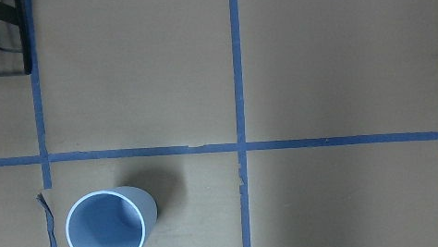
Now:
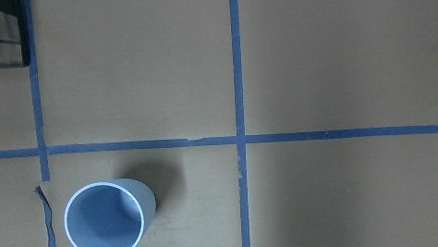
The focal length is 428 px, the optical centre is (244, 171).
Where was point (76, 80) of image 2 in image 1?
[77, 89]
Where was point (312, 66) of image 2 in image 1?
[312, 73]
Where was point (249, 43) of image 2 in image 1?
[249, 51]
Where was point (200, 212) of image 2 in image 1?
[201, 219]
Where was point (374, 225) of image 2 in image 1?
[375, 232]
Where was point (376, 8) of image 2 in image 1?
[376, 16]
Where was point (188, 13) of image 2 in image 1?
[188, 21]
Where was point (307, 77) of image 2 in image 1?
[307, 84]
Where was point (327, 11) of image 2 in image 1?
[327, 19]
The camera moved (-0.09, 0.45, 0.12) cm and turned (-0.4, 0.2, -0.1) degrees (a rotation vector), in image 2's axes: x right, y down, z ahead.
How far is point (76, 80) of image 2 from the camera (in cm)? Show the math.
Match in image 1: (77, 89)
Lens distortion: small
Without the rotation = (77, 89) rotated by (0.4, -0.2, 0.1) degrees = (75, 85)
Parallax in y = 85 - 80 = 5 px, too small to triangulate
Depth ≈ 47.9 cm
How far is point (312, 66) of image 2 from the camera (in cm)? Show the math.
Match in image 1: (312, 73)
Lens distortion: small
Without the rotation = (312, 73) rotated by (0.4, -0.2, 0.1) degrees = (311, 70)
Parallax in y = 70 - 66 = 4 px, too small to triangulate
Depth ≈ 47.0 cm
